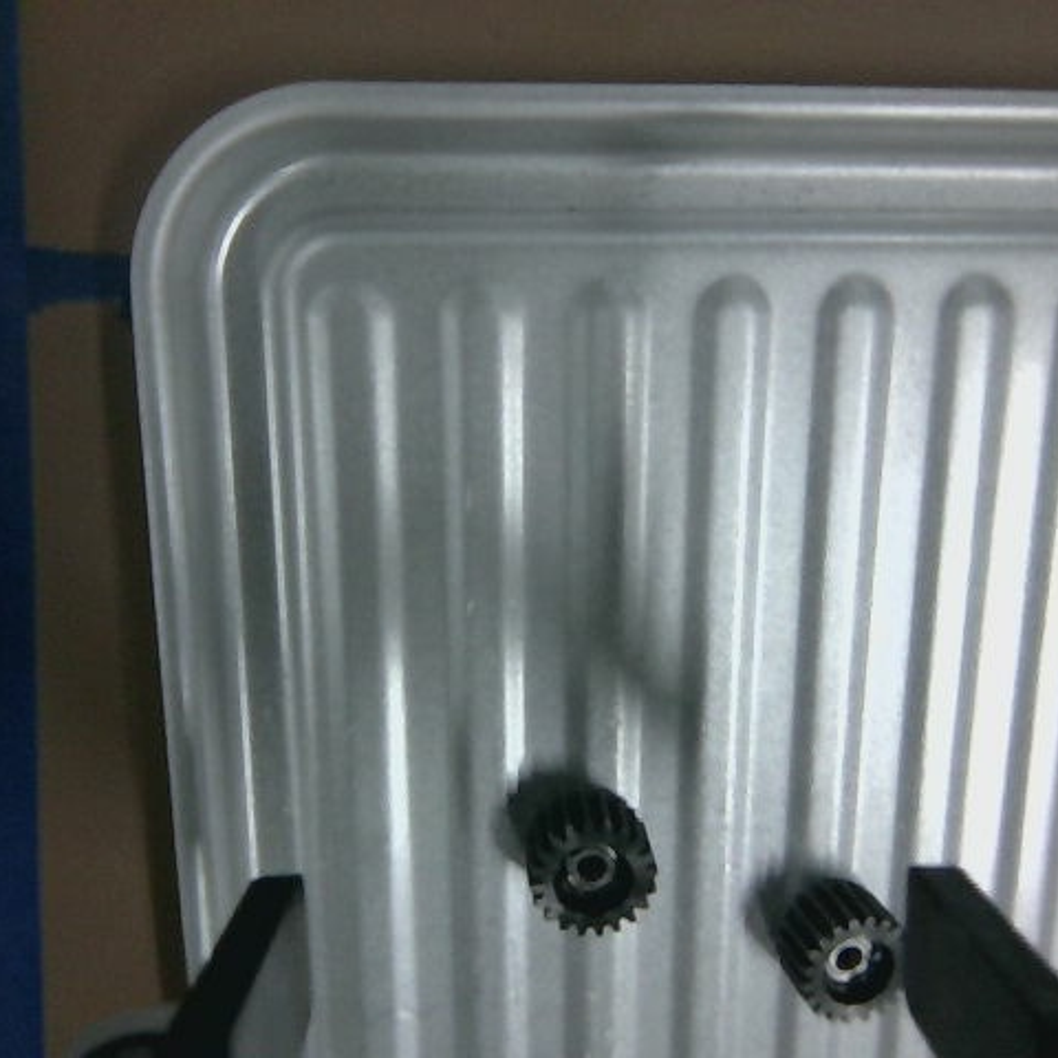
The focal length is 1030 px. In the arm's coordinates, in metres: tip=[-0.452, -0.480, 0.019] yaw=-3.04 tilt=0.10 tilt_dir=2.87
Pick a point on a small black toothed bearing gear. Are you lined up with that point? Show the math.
Small black toothed bearing gear: pixel (591, 865)
Spot straight below the gripper: (585, 854)
Error right in the picture ≈ 0.001 m
Error up in the picture ≈ -0.005 m
Picture right, in the arm's axes = (cos(yaw), sin(yaw)) = (cos(-3.04), sin(-3.04)) = (-0.995, -0.101)
Picture up, in the arm's axes = (-sin(yaw), cos(yaw)) = (0.101, -0.995)
Move = error right * picture right + error up * picture up = 0.001 * (-0.995, -0.101) + (-0.005) * (0.101, -0.995) = (-0.002, 0.005) m
Goal = tip + move = (-0.452, -0.480) + (-0.002, 0.005) = (-0.454, -0.475) m
Length of the move = sqrt((-0.002)^2 + 0.005^2) = 0.005 m
Lined up (within 0.02 m)? 0.005 < 0.02, so yes
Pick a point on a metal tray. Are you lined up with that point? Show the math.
Metal tray: pixel (732, 452)
Spot straight below the gripper: (585, 854)
Error right in the picture ≈ 0.027 m
Error up in the picture ≈ 0.067 m
Picture right, in the arm's axes = (cos(yaw), sin(yaw)) = (cos(-3.04), sin(-3.04)) = (-0.995, -0.101)
Picture up, in the arm's axes = (-sin(yaw), cos(yaw)) = (0.101, -0.995)
Move = error right * picture right + error up * picture up = 0.027 * (-0.995, -0.101) + 0.067 * (0.101, -0.995) = (-0.020, -0.069) m
Goal = tip + move = (-0.452, -0.480) + (-0.020, -0.069) = (-0.472, -0.549) m
Length of the move = sqrt((-0.020)^2 + (-0.069)^2) = 0.072 m
Lined up (within 0.02 m)? 0.072 >= 0.02, so no
